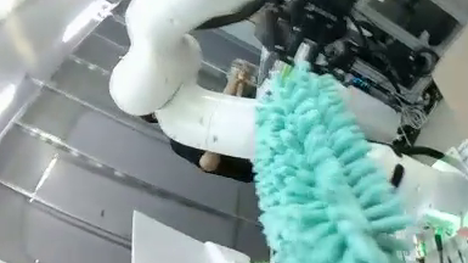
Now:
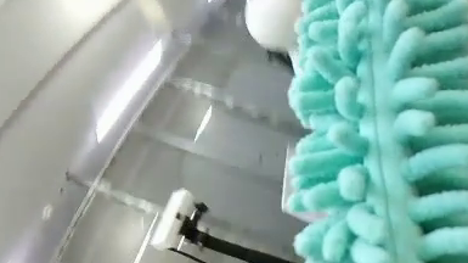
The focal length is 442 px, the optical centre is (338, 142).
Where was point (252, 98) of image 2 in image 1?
[96, 148]
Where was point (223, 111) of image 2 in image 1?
[67, 159]
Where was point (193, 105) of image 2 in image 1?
[39, 150]
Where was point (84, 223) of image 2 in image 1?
out of view
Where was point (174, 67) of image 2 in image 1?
[24, 109]
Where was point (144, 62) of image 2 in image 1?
out of view
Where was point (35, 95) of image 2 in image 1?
out of view
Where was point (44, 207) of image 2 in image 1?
out of view
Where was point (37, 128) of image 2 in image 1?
out of view
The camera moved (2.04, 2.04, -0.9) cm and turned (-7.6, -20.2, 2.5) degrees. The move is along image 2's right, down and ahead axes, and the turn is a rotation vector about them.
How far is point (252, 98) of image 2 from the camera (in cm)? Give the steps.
In image 1: (96, 148)
Lens distortion: too large to triangulate
Estimated depth ≈ 362.7 cm
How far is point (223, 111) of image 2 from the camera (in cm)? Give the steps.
In image 1: (67, 159)
Lens distortion: too large to triangulate
Estimated depth ≈ 345.0 cm
